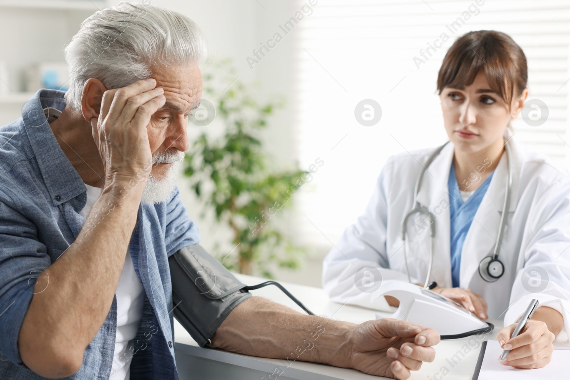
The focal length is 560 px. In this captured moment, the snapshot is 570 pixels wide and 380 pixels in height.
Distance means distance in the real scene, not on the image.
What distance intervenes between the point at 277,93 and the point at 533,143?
1509 mm

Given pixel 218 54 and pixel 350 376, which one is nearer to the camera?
pixel 350 376

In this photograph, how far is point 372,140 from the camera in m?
3.09

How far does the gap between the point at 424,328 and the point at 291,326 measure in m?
0.29

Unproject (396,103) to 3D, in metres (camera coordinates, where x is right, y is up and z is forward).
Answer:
(0.59, 0.45, 2.97)

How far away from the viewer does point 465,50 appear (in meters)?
1.71

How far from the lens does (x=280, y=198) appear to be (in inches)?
122

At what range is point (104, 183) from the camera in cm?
106

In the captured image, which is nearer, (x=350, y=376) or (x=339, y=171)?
(x=350, y=376)

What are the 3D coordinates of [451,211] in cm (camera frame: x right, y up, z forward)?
(54, -7, 184)

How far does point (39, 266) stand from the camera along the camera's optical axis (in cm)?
94

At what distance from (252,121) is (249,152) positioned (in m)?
0.21

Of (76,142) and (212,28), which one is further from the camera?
(212,28)

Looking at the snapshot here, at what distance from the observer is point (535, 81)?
8.65 ft

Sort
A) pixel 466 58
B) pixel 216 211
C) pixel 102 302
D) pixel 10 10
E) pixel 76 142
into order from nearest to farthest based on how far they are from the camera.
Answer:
pixel 102 302 → pixel 76 142 → pixel 466 58 → pixel 10 10 → pixel 216 211

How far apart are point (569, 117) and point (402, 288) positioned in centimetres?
176

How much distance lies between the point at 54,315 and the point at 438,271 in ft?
4.01

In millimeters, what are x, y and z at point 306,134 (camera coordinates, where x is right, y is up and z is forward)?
(130, 333, 3387)

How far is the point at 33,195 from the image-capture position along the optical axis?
3.38ft

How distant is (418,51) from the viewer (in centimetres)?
293

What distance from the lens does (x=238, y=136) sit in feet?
10.1

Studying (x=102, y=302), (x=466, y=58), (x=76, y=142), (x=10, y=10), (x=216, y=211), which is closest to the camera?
(x=102, y=302)

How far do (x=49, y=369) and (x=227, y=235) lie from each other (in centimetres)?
264
